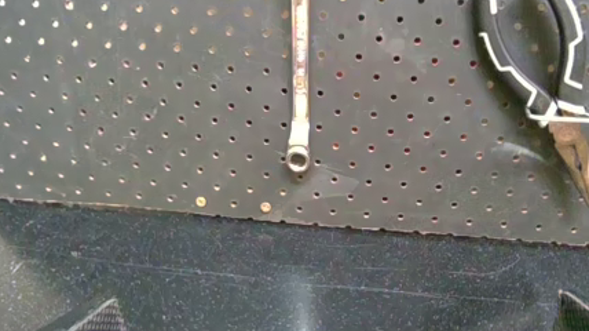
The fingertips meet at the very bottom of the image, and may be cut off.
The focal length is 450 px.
<question>How far does the TCP still need to travel forward to reach the level of the pegboard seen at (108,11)?</question>
<answer>The pegboard is 24.8 cm ahead.</answer>
<question>Range to the pliers?</question>
<answer>Roughly 29.5 cm from the viewpoint.</answer>
<question>Shift the hand to face the pegboard: how much over and up or down?</question>
<answer>Approximately 17.4 cm to the left and 2.5 cm up.</answer>
<question>To center the gripper on the pliers, go left or right?</question>
<answer>right</answer>
